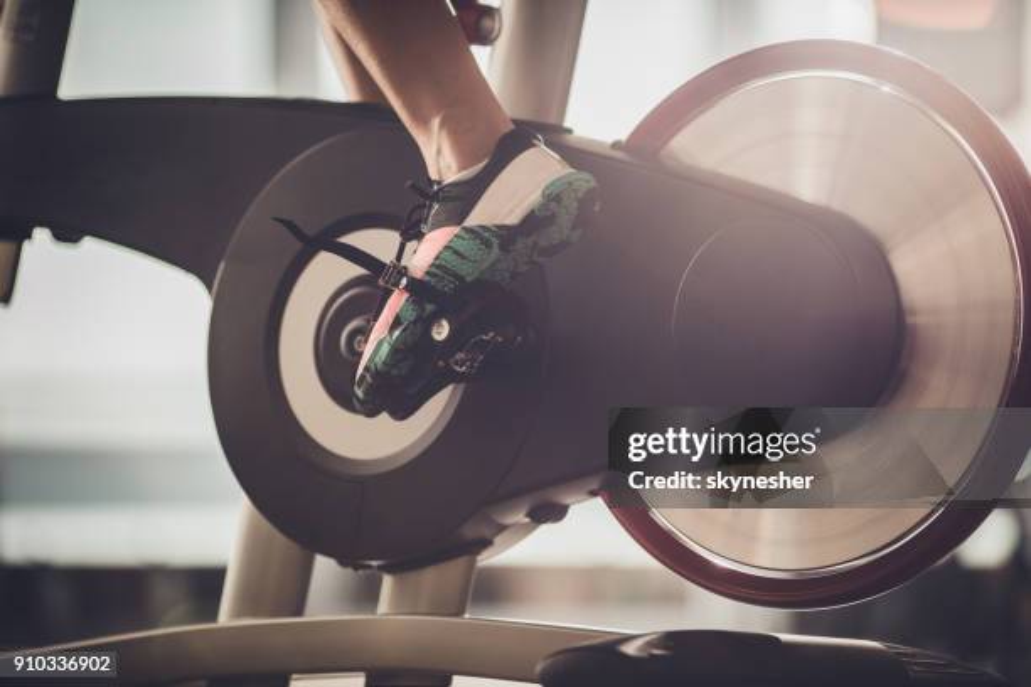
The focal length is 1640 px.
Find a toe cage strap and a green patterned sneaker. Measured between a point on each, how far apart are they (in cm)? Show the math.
Toe cage strap: at (371, 265), depth ≈ 124.9 cm
Green patterned sneaker: at (472, 253), depth ≈ 120.5 cm
Difference in the image plane ≈ 7.8 cm
Depth difference = 124.9 - 120.5 = 4.4 cm
Straight-line distance = √(difference in the image plane² + depth difference²) = √(7.8² + 4.4²) = 9.0 cm
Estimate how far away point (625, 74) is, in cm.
145.9
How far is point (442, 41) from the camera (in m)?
1.253
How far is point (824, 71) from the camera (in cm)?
132.2
